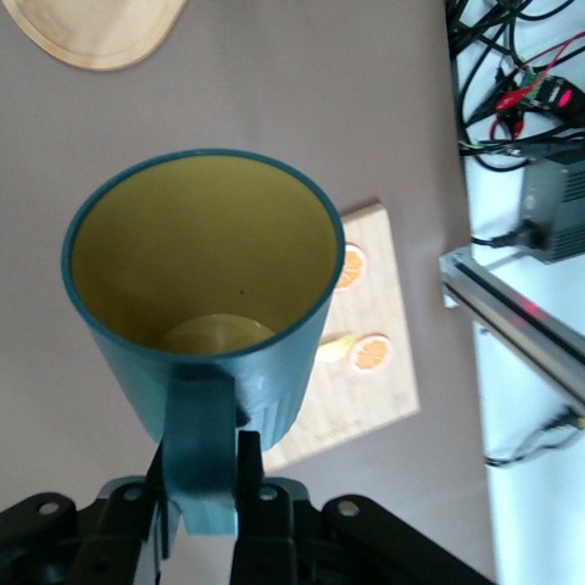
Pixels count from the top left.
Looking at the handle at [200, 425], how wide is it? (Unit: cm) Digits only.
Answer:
2
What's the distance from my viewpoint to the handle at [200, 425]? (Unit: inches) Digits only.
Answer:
5
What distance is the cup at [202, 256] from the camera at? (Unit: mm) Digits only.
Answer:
183
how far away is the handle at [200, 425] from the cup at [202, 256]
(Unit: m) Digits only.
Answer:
0.08
